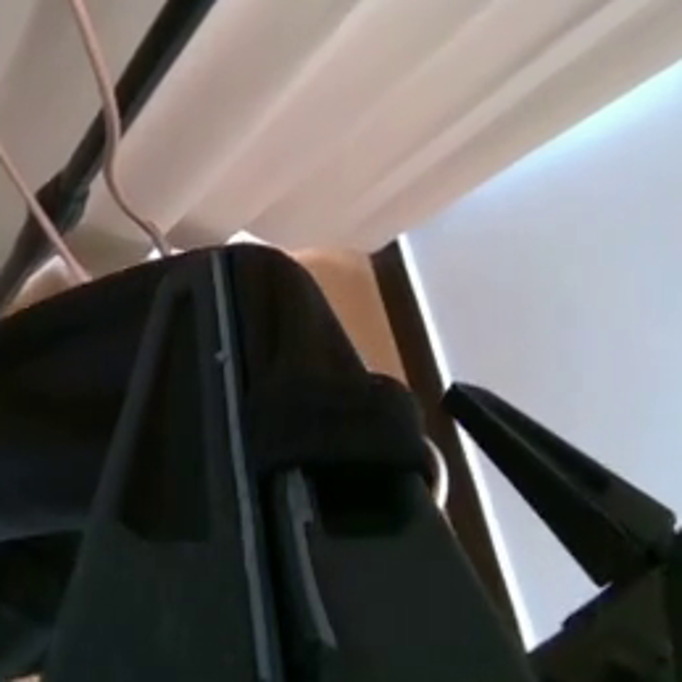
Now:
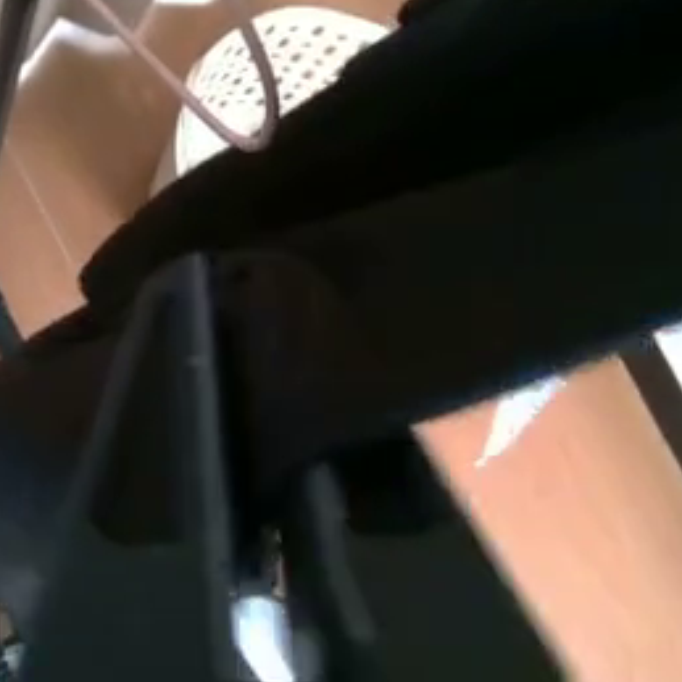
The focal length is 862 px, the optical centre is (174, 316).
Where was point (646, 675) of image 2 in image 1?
out of view
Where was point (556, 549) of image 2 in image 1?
out of view
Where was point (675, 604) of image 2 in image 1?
out of view
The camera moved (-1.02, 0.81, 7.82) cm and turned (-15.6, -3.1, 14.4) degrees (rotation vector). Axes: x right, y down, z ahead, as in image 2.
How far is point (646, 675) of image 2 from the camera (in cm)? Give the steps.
In image 1: out of view, so can't triangulate
Depth ≈ 138.0 cm
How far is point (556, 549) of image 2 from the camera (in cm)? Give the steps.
In image 1: out of view, so can't triangulate
Depth ≈ 138.4 cm
